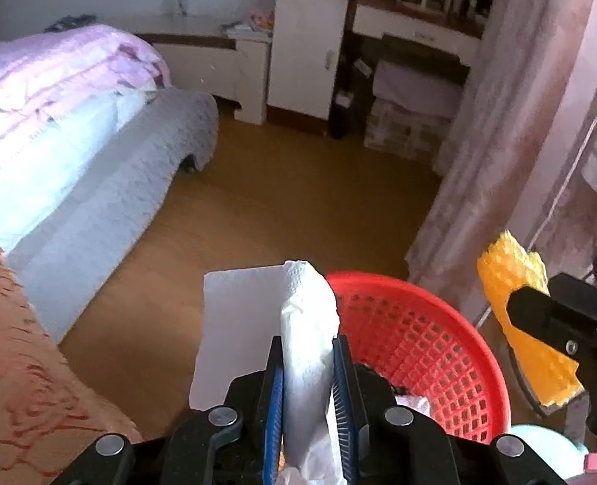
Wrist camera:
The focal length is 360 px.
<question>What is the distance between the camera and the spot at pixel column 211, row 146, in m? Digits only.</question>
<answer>1.25</answer>
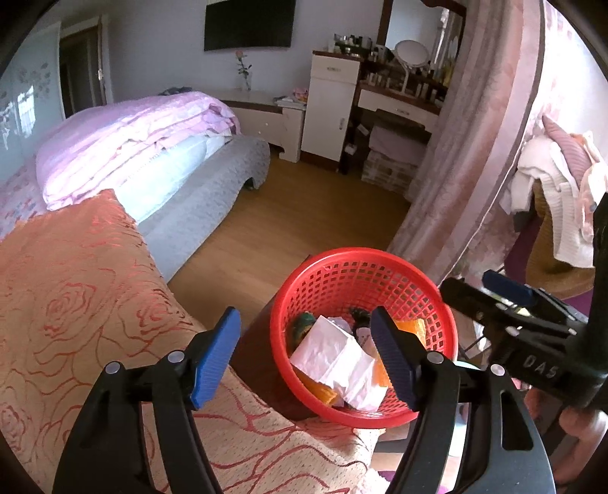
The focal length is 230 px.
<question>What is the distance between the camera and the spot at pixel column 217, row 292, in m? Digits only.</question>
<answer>0.84</answer>
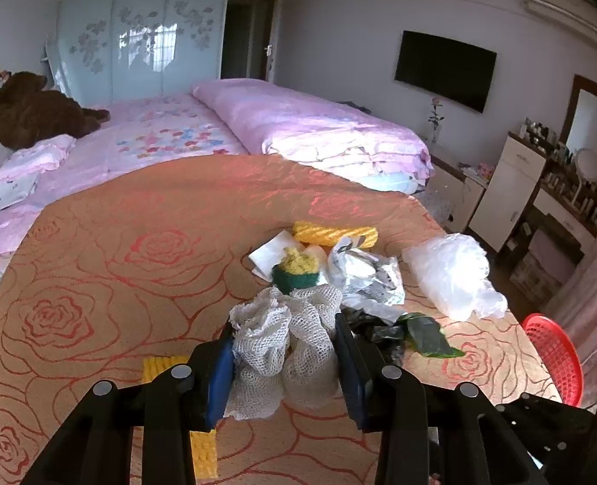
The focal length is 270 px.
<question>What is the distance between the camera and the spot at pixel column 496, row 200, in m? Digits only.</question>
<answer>1.32</answer>
